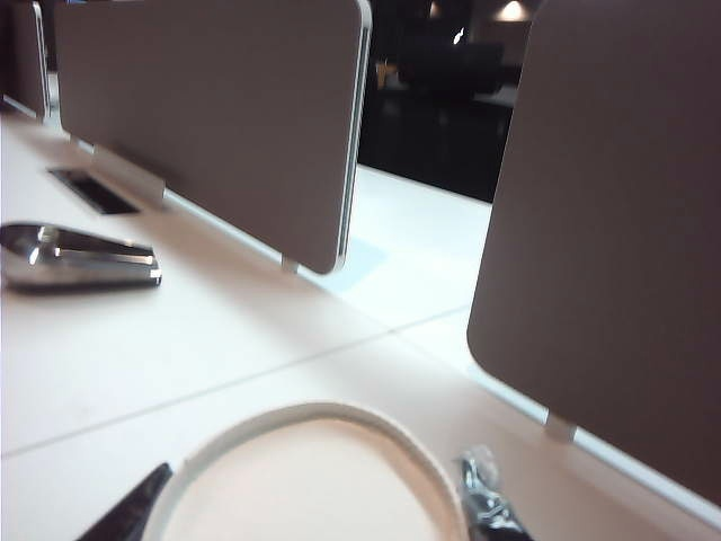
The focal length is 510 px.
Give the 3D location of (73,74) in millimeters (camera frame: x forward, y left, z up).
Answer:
(1188, 677, 448)

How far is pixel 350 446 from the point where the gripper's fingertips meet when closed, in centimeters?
0.7

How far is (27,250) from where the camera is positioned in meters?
0.536

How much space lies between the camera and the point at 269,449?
95 mm

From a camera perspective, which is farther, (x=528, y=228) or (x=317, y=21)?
(x=317, y=21)

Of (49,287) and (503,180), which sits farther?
(49,287)

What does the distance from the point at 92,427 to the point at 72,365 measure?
9.1 centimetres

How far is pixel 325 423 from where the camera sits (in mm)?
100

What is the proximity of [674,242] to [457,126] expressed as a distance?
126.7 centimetres

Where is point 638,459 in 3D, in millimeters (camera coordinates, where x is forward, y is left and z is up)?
(378, -199, -140)

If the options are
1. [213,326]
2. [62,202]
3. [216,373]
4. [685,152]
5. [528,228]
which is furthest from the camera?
[62,202]

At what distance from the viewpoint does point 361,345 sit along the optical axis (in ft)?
1.740

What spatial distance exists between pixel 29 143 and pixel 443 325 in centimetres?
121.2

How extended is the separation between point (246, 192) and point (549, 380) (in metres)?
0.485

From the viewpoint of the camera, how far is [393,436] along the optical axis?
3.88 inches

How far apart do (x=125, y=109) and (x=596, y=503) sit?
100.7cm

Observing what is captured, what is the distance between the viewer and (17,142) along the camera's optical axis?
1276 mm

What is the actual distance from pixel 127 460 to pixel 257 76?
48.4 centimetres

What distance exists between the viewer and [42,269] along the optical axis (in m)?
0.530

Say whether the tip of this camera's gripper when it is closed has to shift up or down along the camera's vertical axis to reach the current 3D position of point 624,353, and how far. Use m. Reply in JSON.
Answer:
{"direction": "down", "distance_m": 0.024}

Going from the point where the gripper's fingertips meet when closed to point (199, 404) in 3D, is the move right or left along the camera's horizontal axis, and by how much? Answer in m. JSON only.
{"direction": "left", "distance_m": 0.123}

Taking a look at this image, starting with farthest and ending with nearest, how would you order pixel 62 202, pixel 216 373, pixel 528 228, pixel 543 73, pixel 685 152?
pixel 62 202
pixel 216 373
pixel 528 228
pixel 543 73
pixel 685 152

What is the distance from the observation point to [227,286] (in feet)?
2.050

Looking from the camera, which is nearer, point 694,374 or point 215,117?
point 694,374

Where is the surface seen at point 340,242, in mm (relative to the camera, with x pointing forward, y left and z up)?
(605, 31, 31)

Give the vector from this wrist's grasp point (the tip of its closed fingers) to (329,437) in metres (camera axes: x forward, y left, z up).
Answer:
(0.002, -0.002, 0.005)

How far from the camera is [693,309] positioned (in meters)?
0.334
